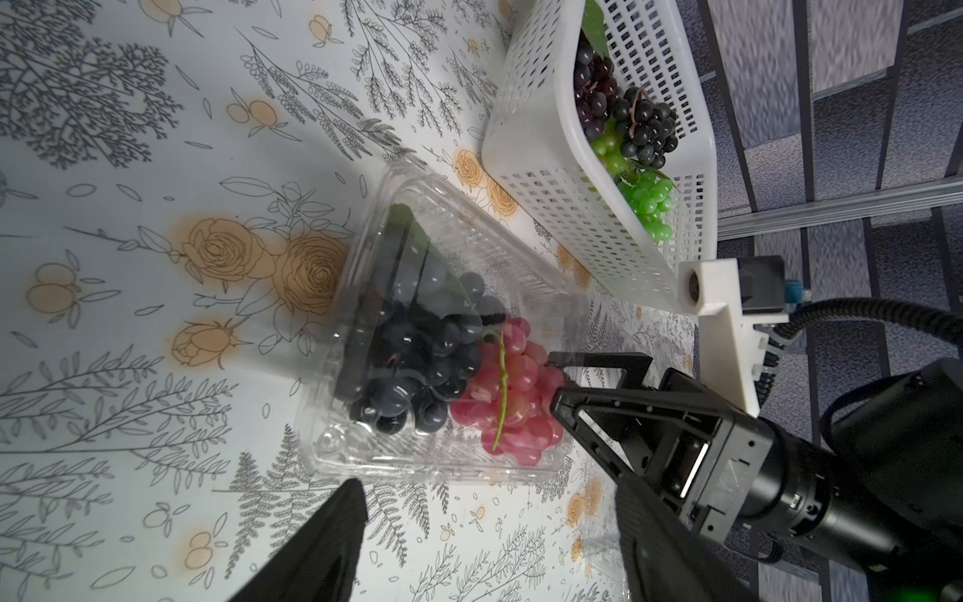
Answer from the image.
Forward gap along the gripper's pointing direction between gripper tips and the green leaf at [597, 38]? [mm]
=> about 300 millimeters
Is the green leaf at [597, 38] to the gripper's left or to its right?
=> right
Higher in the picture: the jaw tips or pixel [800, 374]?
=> pixel [800, 374]
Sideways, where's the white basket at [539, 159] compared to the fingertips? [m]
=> right: 0.035 meters
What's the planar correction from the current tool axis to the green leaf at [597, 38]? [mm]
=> right: 98 millimeters, then up: 145 millimeters
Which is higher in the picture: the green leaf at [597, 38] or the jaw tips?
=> the green leaf at [597, 38]
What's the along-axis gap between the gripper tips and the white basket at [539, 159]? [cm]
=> about 17.5 centimeters
